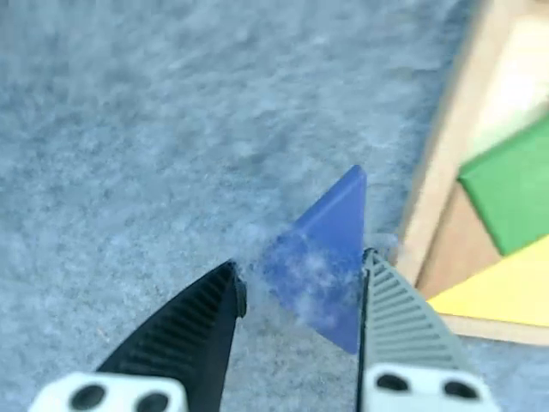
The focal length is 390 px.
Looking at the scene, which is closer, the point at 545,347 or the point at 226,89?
the point at 226,89

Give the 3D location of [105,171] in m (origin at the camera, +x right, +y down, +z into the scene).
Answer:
(-0.057, -0.012, 0.132)

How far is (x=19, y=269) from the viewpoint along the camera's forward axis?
149 mm

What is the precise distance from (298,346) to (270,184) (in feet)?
0.235

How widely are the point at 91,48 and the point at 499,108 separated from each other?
4.91 inches

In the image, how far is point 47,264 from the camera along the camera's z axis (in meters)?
0.148

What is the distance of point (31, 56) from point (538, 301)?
186 millimetres

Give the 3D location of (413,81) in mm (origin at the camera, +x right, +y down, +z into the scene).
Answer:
(42, -38, 118)

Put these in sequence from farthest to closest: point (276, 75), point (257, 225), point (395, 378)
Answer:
1. point (257, 225)
2. point (276, 75)
3. point (395, 378)

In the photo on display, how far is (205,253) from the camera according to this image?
14.4 centimetres

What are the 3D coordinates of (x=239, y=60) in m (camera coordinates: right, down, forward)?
(-0.010, -0.044, 0.117)

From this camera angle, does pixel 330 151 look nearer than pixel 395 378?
No

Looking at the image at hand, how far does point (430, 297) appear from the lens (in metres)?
0.138

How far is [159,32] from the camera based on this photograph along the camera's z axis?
0.375 ft

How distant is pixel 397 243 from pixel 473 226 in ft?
0.079

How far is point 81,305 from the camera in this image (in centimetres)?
15.5

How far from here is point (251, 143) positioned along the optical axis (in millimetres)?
127

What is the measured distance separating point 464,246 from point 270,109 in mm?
78

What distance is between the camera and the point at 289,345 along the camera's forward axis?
16.0cm

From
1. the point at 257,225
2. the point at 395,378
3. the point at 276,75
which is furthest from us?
the point at 257,225

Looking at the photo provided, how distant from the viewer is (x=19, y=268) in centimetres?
14.9

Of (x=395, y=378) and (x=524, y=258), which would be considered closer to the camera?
(x=395, y=378)

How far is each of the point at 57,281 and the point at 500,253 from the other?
0.161 m
